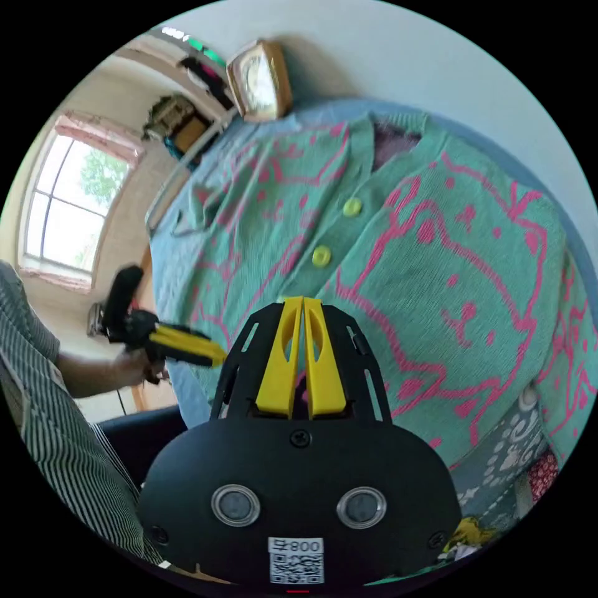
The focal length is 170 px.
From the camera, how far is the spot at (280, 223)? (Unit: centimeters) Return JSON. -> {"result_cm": 36.1}
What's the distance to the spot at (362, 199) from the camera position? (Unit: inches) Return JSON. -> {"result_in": 10.8}
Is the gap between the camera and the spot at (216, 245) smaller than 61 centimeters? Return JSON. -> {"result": true}
